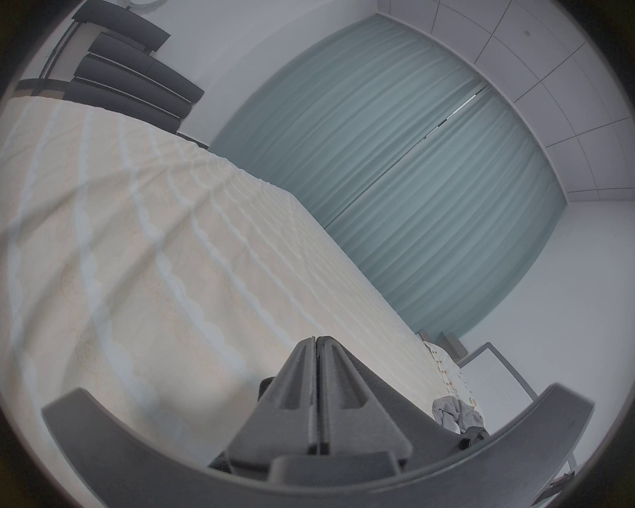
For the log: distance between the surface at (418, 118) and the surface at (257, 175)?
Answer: About 157.1 cm
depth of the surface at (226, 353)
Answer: About 12.8 cm
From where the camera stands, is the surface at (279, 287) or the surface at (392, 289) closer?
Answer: The surface at (279, 287)
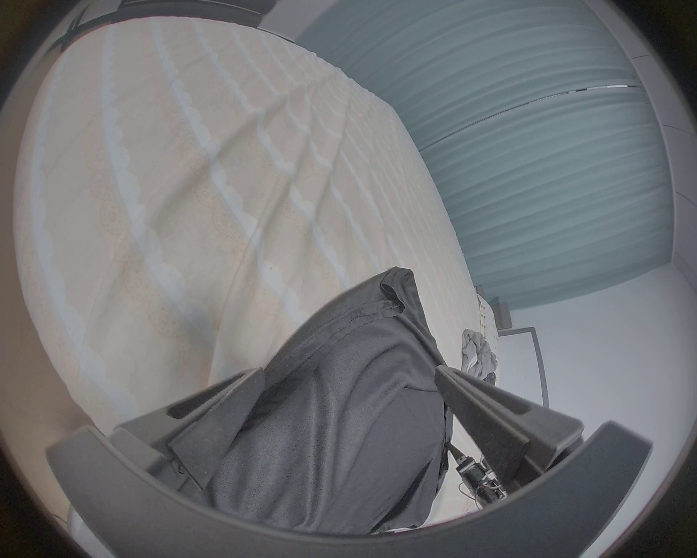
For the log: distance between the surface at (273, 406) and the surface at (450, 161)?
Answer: About 165.5 cm
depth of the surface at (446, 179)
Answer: About 125.8 cm
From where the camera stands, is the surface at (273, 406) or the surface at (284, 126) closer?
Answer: The surface at (273, 406)
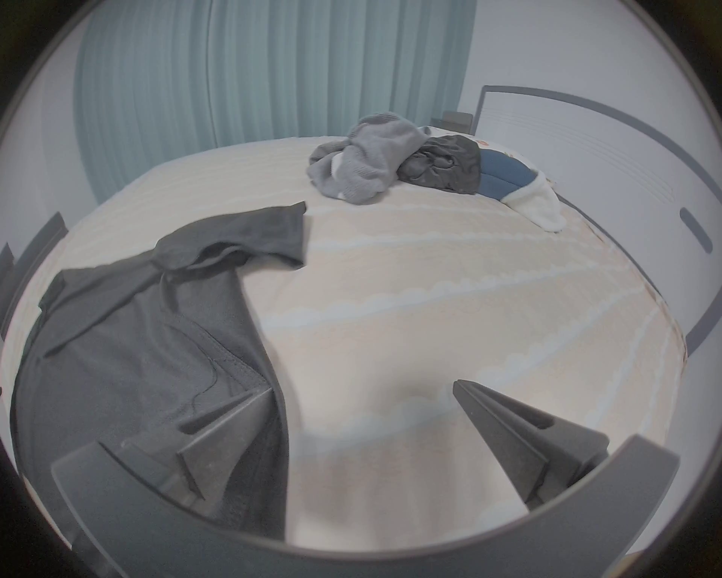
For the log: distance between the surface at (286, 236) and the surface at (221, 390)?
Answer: About 12.6 cm
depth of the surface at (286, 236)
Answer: About 15.9 cm
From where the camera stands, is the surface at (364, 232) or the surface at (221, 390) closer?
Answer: The surface at (221, 390)
